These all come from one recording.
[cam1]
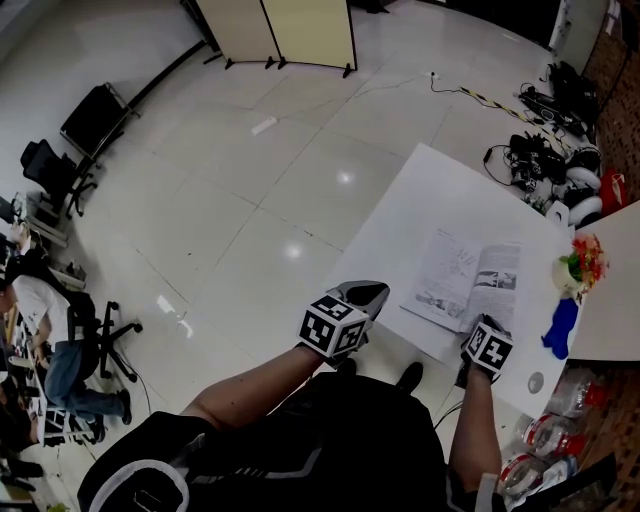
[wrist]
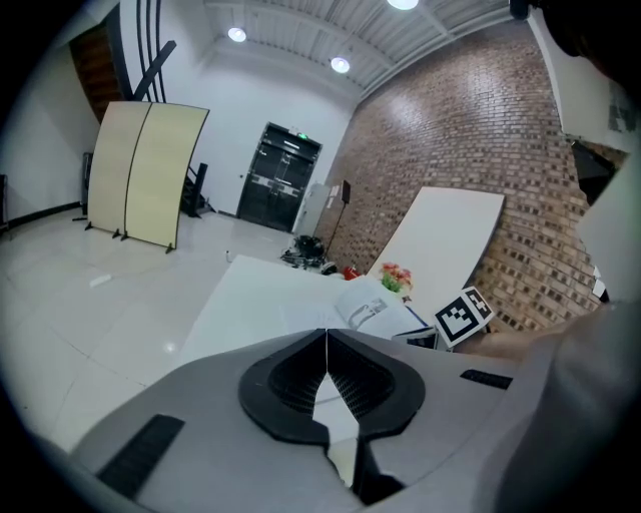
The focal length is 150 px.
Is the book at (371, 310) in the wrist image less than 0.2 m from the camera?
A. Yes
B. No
B
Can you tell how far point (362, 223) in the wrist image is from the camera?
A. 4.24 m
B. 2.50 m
B
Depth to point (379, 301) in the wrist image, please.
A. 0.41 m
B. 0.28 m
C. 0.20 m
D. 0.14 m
A
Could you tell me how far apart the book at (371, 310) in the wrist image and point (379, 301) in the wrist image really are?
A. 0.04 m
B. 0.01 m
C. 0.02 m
A
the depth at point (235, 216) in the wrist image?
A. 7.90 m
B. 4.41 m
B
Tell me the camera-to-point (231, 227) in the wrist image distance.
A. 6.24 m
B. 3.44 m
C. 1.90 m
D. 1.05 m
B
